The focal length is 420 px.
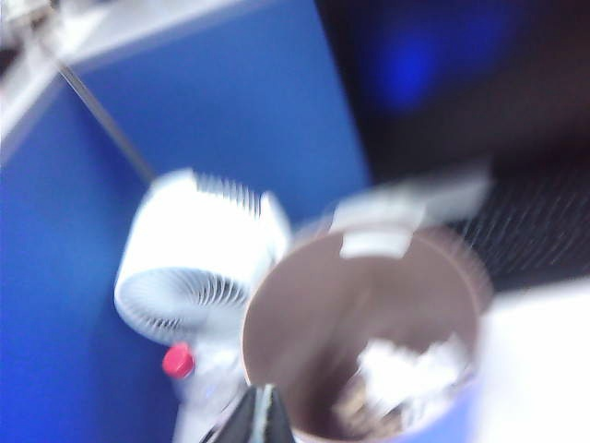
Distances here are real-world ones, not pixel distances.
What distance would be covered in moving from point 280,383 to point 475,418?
9.40 inches

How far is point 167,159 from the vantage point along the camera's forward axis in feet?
2.347

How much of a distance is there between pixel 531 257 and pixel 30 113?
0.674m

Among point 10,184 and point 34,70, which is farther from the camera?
point 34,70

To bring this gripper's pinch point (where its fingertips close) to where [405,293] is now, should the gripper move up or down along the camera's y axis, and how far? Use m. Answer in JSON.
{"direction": "down", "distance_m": 0.041}

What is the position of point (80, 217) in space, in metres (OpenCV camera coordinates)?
(-0.297, -0.007, 0.563)

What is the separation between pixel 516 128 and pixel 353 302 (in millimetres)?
283

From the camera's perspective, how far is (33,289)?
1.522 ft

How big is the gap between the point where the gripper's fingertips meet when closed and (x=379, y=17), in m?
0.385

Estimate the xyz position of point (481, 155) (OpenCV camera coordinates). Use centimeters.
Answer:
(22.6, -8.5, 53.0)

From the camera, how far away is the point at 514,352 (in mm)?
527

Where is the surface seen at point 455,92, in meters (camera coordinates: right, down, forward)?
(0.166, -0.141, 0.457)

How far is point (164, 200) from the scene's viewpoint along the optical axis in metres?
0.569

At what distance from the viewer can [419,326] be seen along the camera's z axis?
1.585ft

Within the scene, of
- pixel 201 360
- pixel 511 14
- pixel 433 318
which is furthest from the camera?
pixel 201 360

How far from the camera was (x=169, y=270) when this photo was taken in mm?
506

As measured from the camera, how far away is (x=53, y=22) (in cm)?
67.0

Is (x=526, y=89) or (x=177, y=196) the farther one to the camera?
(x=177, y=196)

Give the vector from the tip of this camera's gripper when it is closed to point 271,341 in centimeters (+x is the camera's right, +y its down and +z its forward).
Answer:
(-2.2, 8.2, 32.6)

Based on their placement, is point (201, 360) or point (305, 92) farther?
point (305, 92)

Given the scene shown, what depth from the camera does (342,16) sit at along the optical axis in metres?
0.392

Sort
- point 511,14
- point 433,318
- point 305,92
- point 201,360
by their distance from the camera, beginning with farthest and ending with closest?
point 305,92
point 201,360
point 433,318
point 511,14

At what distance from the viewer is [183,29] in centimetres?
54.9

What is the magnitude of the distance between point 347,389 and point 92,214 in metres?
0.417

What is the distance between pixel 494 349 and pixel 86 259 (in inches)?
21.30

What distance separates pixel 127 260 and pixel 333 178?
37.1cm

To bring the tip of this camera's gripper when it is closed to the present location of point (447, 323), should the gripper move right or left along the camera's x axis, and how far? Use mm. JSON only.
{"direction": "right", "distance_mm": 161}
